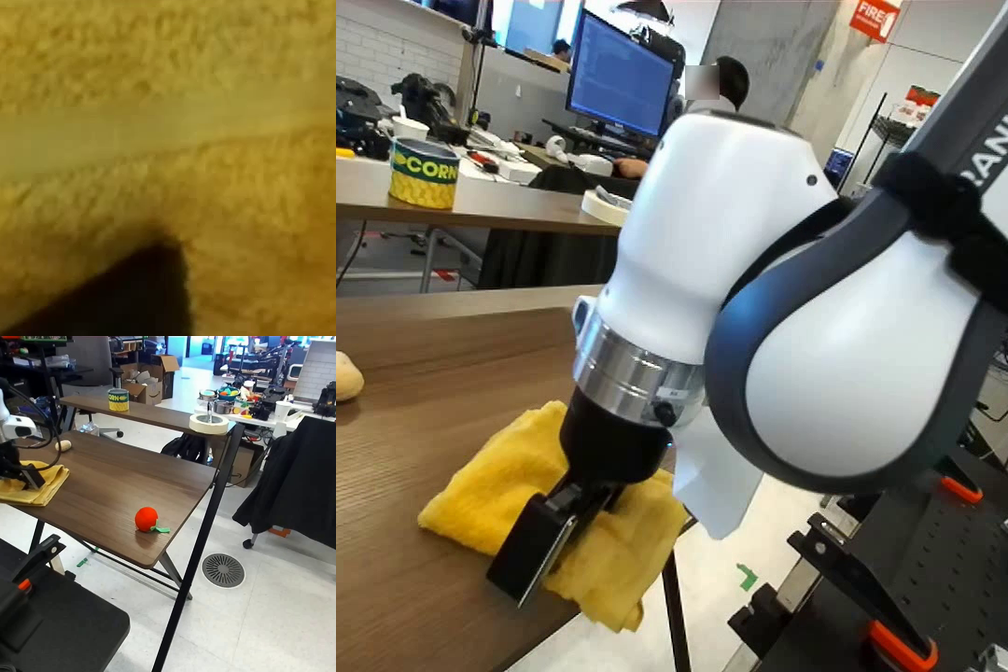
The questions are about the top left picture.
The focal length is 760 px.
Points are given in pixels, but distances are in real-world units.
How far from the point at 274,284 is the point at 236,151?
0.026 m

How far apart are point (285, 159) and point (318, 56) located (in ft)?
0.064

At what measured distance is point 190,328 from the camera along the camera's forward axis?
137mm

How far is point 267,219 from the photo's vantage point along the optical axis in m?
0.132

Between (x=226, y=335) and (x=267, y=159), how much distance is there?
0.114 feet

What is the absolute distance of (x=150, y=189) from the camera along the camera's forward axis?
5.09 inches

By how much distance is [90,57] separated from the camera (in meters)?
0.116

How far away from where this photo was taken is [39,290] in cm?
13.4

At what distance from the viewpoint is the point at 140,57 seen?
117 mm

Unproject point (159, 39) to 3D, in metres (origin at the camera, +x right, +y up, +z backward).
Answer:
(-0.001, 0.020, -0.117)

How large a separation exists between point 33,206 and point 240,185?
0.034 m

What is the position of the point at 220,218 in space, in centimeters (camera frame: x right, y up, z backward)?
(0.9, -0.9, -13.2)

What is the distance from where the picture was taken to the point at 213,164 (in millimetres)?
128

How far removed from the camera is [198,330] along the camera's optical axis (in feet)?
0.456

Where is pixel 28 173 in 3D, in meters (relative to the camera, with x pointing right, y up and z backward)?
(-0.022, -0.001, -0.124)

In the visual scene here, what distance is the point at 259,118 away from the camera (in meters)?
0.125

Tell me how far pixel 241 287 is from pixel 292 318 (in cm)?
1.2

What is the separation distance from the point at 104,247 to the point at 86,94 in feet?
0.092
